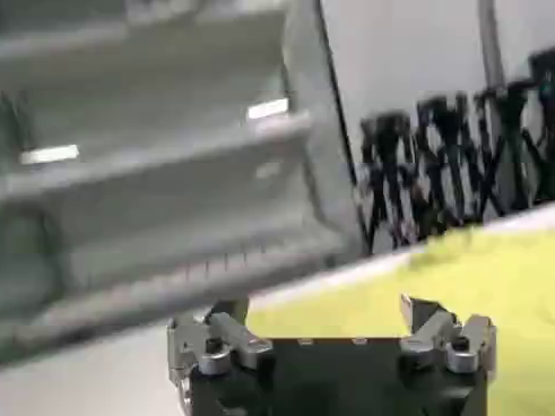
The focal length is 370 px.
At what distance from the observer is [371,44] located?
1610 mm

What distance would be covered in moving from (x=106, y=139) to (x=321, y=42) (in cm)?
61.1

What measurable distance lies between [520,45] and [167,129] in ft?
5.771

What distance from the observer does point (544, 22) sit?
1761 mm

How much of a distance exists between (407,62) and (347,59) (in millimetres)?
299

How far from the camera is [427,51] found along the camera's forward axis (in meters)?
1.678

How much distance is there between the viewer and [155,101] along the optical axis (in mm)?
1045

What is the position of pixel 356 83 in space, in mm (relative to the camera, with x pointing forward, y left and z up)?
(1611, -346, 544)

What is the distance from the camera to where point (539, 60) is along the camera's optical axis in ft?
5.804

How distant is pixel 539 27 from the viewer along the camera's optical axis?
1761 mm

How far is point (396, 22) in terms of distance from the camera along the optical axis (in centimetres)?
162.5

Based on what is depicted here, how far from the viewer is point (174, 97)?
3.492ft

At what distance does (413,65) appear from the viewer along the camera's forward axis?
167.1cm

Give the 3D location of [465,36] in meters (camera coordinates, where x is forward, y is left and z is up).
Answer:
(1.709, -0.889, 0.811)

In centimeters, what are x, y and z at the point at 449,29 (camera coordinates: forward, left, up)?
(168.6, -80.0, 82.9)
